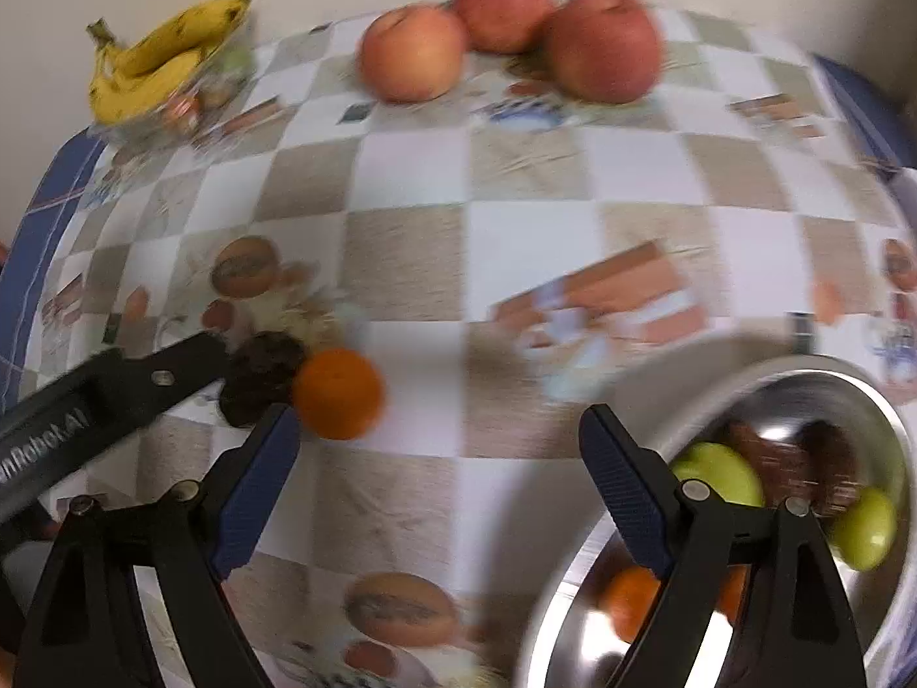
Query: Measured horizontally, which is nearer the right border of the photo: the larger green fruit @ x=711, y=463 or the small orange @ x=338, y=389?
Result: The larger green fruit.
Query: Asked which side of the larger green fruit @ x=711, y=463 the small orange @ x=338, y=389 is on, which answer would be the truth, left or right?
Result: Left.
